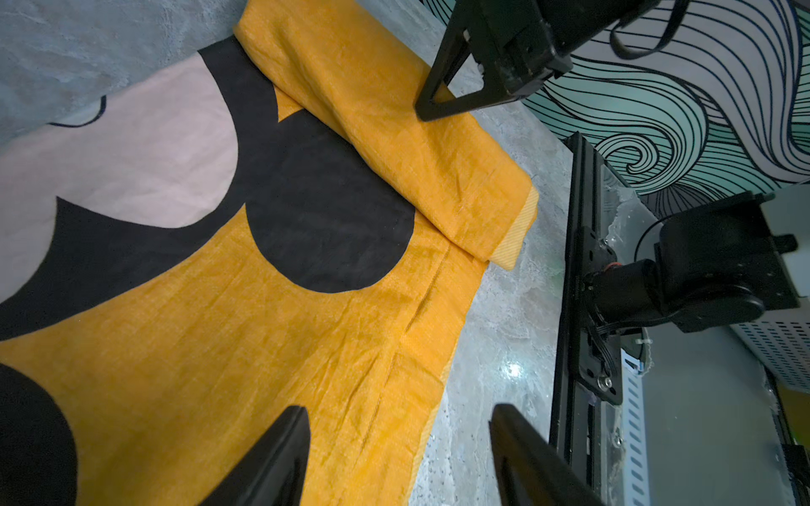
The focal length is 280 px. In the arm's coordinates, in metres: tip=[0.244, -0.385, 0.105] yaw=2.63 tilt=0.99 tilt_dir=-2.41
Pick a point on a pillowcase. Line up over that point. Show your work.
Pillowcase: pixel (218, 328)
Spot straight below the gripper: (334, 408)
Error right in the picture ≈ -0.070 m
Error up in the picture ≈ 0.039 m
Picture right, in the arm's axes = (cos(yaw), sin(yaw)) = (cos(2.63), sin(2.63)) = (-0.872, 0.490)
Picture up, in the arm's axes = (-sin(yaw), cos(yaw)) = (-0.490, -0.872)
Move = error right × picture right + error up × picture up = -0.070 × (-0.872, 0.490) + 0.039 × (-0.490, -0.872) = (0.042, -0.068) m
Target = tip + move = (0.244, -0.385) + (0.042, -0.068) = (0.286, -0.453) m
Distance to move = √(0.042² + (-0.068)²) = 0.080 m
Lined up before moving (within 0.02 m)? 0.080 ≥ 0.02, so no
